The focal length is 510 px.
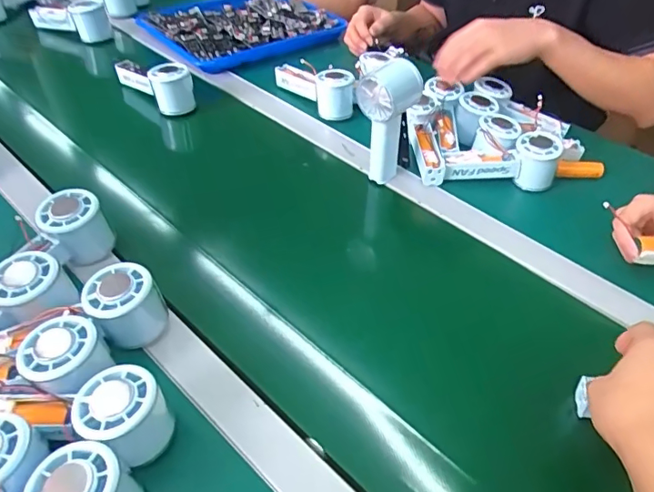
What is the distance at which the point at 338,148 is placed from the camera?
2.360 feet

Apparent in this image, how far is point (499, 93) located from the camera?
2.387ft

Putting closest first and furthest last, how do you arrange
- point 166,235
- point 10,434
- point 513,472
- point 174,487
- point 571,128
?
point 10,434 < point 174,487 < point 571,128 < point 513,472 < point 166,235

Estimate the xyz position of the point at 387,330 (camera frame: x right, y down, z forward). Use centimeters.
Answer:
(14.6, 19.9, 120.0)

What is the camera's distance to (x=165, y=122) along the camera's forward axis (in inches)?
30.54

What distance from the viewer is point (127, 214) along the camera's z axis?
5.093ft

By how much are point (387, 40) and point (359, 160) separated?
1.310 ft

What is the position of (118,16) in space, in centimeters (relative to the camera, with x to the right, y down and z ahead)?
(-41.3, -45.6, 103.3)

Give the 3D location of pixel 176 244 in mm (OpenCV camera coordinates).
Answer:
(-463, -5, 1601)

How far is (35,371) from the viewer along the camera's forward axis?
15.65 inches

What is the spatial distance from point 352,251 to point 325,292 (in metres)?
0.730

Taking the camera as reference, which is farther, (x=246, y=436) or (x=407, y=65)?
(x=407, y=65)

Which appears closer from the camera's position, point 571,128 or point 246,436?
point 246,436

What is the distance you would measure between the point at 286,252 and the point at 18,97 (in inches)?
30.00

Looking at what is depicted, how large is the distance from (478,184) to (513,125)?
0.299 ft

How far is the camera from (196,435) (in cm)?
42.3

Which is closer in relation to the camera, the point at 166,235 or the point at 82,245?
the point at 82,245

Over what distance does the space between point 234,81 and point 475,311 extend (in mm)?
561

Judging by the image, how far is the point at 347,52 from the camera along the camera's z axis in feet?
3.279

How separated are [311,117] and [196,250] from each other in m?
0.891

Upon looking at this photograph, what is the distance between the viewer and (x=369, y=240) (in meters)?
0.731

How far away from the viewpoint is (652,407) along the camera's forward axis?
0.308m

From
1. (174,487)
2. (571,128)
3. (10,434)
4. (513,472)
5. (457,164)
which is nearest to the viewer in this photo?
(10,434)
